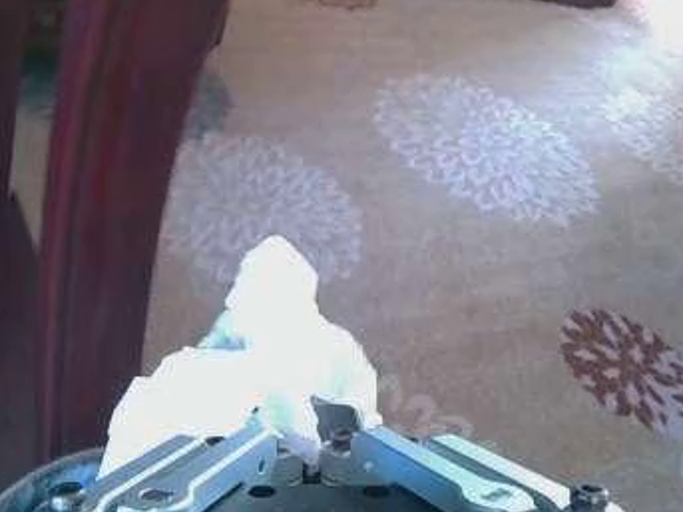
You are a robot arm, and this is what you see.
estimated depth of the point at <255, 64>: 1.41 metres
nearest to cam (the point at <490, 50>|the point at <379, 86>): the point at <379, 86>
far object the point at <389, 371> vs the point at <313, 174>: the point at <313, 174>
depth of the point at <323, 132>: 1.32 metres
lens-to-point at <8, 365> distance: 0.70 metres
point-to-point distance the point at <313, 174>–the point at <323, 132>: 0.13 metres
